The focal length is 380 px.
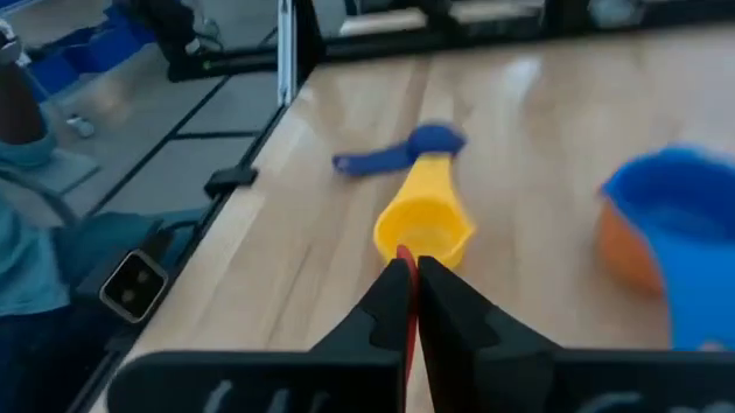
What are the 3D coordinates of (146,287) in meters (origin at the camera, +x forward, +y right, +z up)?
(0.293, -0.172, -0.063)

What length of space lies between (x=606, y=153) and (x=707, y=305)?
18.6 cm

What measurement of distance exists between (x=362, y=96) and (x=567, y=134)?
24.6cm

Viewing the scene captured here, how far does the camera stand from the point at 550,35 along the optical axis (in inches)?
19.04

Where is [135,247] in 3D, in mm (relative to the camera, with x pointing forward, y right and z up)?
(289, -178, -32)

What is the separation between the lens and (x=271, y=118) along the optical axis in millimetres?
495

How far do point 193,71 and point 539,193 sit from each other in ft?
1.964

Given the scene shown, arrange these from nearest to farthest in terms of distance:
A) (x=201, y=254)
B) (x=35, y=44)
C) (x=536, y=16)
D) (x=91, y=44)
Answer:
(x=201, y=254), (x=536, y=16), (x=91, y=44), (x=35, y=44)

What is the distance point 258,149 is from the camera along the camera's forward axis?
17.59 inches

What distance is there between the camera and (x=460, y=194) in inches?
12.80

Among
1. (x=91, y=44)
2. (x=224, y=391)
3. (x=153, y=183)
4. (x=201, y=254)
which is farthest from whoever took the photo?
(x=91, y=44)

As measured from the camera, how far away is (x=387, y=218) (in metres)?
0.281

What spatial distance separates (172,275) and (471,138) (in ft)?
0.999

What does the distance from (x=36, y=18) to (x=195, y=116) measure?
164.1 centimetres

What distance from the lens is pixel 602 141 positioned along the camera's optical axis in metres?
0.333

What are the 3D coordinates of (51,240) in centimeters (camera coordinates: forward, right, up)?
(61.7, -51.8, -5.7)

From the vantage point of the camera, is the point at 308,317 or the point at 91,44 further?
the point at 91,44

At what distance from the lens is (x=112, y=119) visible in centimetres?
269.6

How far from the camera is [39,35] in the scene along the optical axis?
112.06 inches

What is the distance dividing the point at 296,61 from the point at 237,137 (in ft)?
5.577

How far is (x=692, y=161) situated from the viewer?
22.7 centimetres

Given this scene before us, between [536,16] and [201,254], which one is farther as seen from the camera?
[536,16]

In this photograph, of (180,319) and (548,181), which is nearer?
(180,319)
